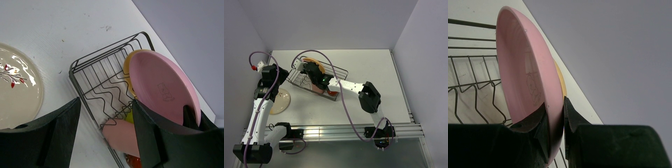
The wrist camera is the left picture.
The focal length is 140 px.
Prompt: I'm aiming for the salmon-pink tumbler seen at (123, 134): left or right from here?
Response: Right for the salmon-pink tumbler seen at (123, 134).

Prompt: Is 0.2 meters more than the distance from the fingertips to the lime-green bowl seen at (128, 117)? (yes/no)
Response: no

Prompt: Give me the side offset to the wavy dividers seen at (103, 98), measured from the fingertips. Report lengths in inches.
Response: Around 0.8 inches left.

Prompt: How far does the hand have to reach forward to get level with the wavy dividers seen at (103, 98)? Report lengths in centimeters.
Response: About 15.3 centimeters.

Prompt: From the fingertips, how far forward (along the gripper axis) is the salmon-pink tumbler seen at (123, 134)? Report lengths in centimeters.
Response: 3.6 centimeters along the approach axis.

